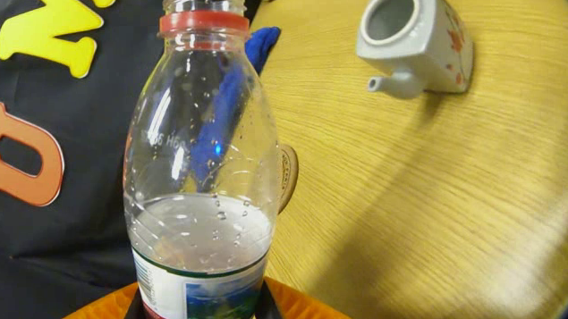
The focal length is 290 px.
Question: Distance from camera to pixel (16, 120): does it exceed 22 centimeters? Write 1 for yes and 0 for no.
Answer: 1

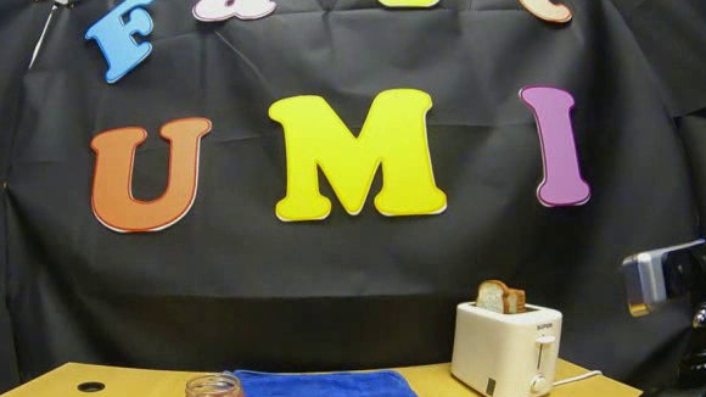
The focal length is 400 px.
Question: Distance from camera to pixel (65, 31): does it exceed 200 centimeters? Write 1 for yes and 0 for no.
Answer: 0

